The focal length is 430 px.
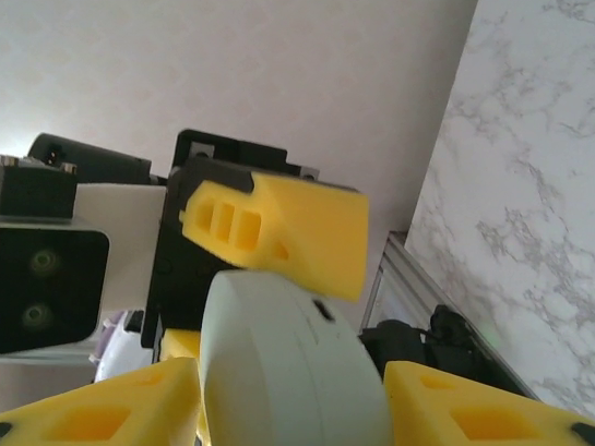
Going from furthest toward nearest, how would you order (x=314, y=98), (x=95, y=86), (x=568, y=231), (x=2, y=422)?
(x=314, y=98) → (x=95, y=86) → (x=568, y=231) → (x=2, y=422)

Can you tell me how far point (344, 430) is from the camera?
70 millimetres

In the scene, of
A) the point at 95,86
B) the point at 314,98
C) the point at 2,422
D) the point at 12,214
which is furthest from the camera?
the point at 314,98

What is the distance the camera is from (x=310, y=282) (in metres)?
0.095

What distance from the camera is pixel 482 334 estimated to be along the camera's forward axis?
20.82 inches

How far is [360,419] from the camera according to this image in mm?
72

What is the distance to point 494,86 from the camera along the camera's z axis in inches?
21.72

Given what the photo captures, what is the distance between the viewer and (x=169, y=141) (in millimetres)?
649

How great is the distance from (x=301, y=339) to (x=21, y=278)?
0.098 meters

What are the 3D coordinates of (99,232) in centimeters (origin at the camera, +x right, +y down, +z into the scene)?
(-6.6, 0.3, 14.2)

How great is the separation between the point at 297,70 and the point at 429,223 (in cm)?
31.1

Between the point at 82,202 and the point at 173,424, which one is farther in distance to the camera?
the point at 82,202

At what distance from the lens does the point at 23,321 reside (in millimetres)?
130

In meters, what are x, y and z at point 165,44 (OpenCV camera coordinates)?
(-0.186, -0.253, 0.596)

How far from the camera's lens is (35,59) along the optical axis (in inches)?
22.40

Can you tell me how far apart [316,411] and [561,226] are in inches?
17.43

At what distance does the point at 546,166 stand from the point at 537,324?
0.543ft

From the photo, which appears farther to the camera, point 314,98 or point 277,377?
point 314,98

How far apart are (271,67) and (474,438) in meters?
0.635

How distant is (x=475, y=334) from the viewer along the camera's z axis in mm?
534

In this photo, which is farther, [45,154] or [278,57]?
[278,57]

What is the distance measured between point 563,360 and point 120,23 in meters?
0.658

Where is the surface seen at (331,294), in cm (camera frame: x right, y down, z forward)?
(0.7, 1.6, 9.6)
